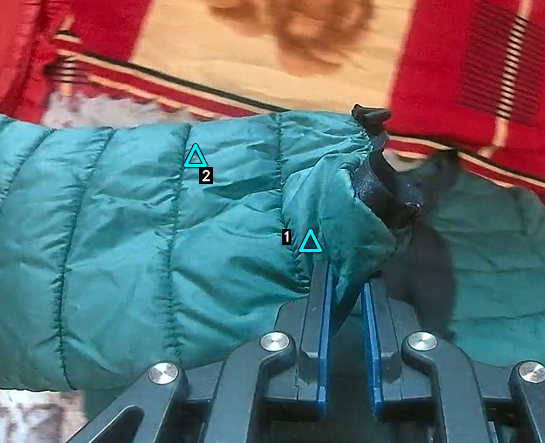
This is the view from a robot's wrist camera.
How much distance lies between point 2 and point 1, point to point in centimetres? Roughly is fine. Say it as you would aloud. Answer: Eight centimetres.
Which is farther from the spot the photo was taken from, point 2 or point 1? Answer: Point 2.
